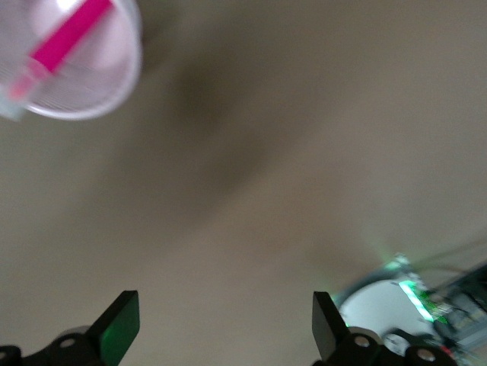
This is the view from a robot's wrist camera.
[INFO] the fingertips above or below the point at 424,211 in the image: below
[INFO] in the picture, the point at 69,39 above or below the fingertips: above
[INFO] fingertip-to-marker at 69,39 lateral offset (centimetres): 10.2 left
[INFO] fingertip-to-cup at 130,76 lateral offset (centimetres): 6.0 left
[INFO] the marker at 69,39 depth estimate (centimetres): 18.6
